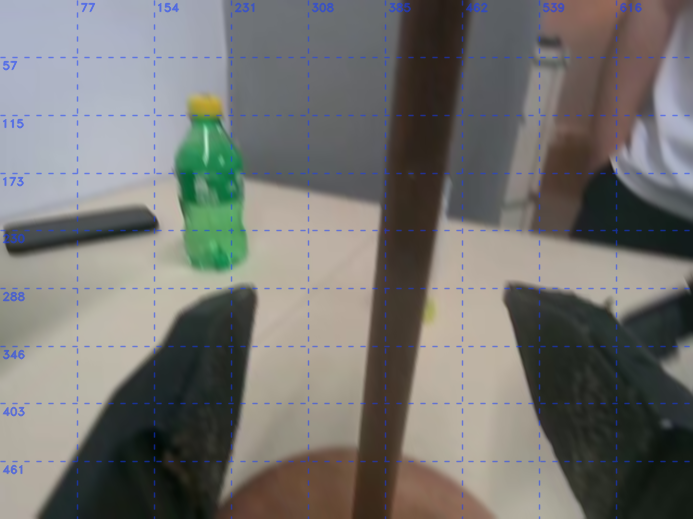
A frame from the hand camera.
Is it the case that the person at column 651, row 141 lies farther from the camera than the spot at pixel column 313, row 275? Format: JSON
{"estimate": true}
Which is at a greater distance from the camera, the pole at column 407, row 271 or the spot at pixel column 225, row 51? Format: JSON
{"estimate": "spot at pixel column 225, row 51"}
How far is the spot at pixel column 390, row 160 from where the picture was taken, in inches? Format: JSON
{"estimate_in": 3.0}
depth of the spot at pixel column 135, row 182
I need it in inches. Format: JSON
{"estimate_in": 25.6}
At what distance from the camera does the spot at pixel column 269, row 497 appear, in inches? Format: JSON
{"estimate_in": 7.5}
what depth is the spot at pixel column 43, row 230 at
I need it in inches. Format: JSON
{"estimate_in": 18.2}
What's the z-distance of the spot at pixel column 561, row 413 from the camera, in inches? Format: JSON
{"estimate_in": 3.1}
